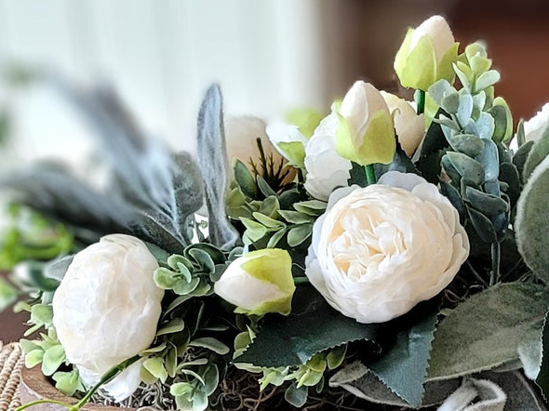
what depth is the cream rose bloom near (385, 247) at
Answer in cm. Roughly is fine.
91 cm
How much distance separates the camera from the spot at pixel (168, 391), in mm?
983 mm
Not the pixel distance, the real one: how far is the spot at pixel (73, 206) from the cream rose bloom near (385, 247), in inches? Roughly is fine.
9 in
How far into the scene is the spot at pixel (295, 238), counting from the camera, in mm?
954 mm
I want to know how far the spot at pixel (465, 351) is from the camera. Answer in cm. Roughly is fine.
95 cm
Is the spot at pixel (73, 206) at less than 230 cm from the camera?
Yes
